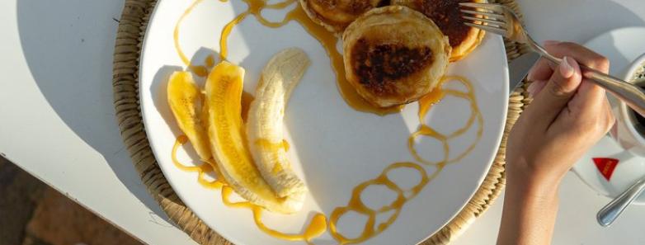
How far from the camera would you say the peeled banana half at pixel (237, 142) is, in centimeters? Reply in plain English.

In camera coordinates, the peeled banana half at pixel (237, 142) has a depth of 55.3 cm.

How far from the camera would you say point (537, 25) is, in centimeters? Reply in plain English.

In camera coordinates, point (537, 25) has a depth of 58.9 cm.

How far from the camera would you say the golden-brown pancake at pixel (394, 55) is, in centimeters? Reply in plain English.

In camera coordinates, the golden-brown pancake at pixel (394, 55) has a depth of 54.8 cm.

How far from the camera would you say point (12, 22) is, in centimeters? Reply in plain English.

In camera coordinates, point (12, 22) has a depth of 59.1 cm.

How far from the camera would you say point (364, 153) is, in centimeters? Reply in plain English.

In camera coordinates, point (364, 153) has a depth of 56.8 cm.

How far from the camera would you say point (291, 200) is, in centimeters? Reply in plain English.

In camera coordinates, point (291, 200) has a depth of 54.8 cm.

